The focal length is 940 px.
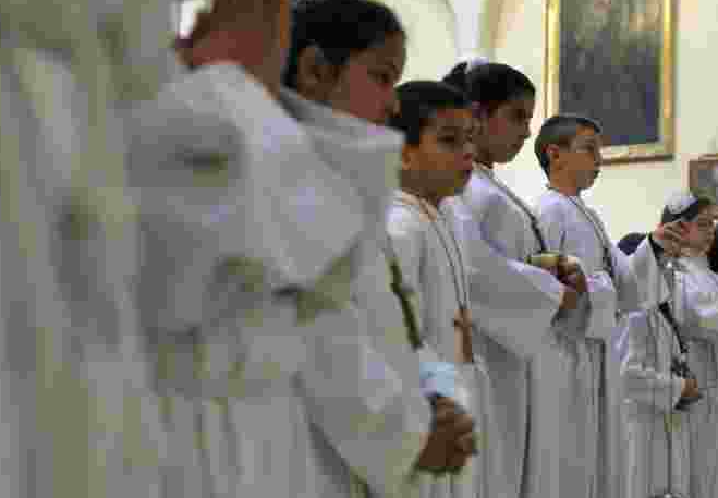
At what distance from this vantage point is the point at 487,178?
11.0 feet

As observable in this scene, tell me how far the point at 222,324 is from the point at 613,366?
10.4ft

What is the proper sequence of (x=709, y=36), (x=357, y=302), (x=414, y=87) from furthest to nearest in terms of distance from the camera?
(x=709, y=36)
(x=414, y=87)
(x=357, y=302)

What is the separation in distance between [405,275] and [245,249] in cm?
120

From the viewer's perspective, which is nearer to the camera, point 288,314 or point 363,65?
point 288,314

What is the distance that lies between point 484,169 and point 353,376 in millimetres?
2103

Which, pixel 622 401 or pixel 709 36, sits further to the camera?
pixel 709 36

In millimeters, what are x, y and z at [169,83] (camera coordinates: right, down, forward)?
(-189, -165, 939)

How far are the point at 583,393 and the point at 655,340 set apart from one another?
0.99m

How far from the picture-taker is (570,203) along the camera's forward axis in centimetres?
397

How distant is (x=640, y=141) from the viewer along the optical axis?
10333mm

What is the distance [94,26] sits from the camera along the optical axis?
73 cm

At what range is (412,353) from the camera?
5.59ft

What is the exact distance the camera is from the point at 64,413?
696 millimetres

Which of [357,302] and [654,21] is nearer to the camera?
[357,302]

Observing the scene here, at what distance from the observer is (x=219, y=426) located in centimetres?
113

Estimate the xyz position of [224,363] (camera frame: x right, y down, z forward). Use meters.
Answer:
(-0.15, 0.13, 1.07)

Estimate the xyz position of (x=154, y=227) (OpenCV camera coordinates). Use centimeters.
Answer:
(-20, -2, 94)

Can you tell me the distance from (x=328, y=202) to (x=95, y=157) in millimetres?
322

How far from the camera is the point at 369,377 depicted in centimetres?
141

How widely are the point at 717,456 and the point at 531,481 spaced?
2882mm

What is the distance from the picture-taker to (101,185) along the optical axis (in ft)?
2.38

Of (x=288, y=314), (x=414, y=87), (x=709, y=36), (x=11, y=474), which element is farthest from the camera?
(x=709, y=36)
